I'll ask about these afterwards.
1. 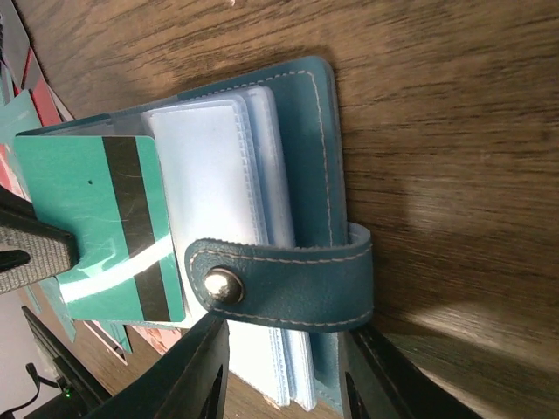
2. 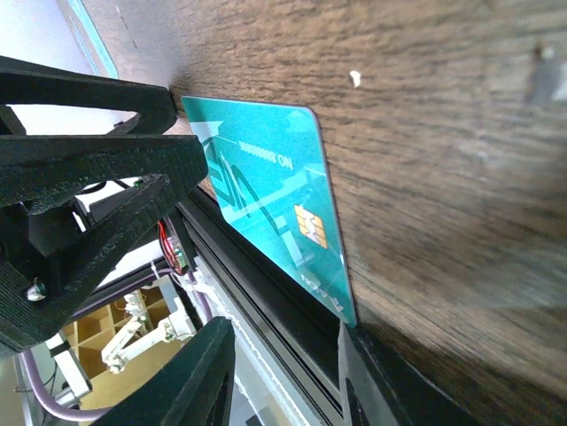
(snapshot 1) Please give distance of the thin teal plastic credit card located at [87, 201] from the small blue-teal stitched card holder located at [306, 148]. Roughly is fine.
95 mm
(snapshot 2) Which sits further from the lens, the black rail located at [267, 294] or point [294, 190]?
the black rail located at [267, 294]
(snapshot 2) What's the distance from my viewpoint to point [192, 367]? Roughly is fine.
66 mm
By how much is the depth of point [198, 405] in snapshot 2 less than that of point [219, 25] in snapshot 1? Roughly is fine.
31 mm
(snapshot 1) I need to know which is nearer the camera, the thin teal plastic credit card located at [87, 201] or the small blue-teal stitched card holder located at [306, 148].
the small blue-teal stitched card holder
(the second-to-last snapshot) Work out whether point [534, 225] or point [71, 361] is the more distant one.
point [71, 361]
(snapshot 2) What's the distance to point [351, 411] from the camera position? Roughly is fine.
85 mm
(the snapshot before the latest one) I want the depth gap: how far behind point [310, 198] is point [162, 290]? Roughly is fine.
58 mm
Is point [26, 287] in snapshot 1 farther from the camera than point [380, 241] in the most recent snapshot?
yes
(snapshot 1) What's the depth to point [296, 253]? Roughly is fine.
71 mm
